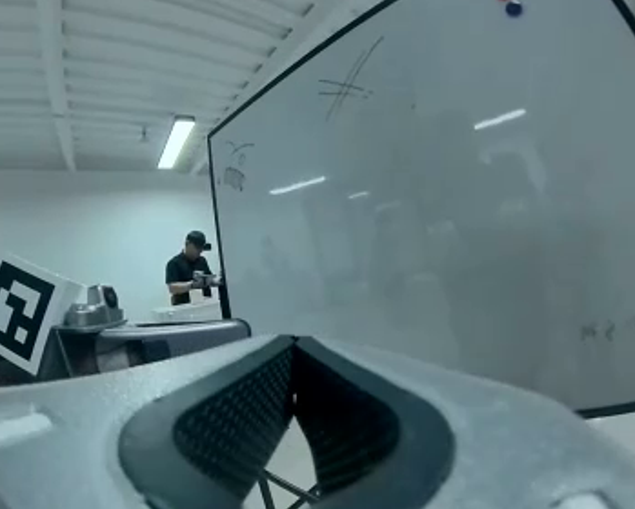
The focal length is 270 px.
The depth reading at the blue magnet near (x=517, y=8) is 30.7 centimetres.
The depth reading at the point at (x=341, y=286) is 63.3 centimetres.
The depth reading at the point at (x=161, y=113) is 238.2 centimetres.
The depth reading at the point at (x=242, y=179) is 82.3 centimetres.
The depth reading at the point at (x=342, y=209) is 60.8 centimetres.
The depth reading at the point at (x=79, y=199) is 274.5 centimetres.
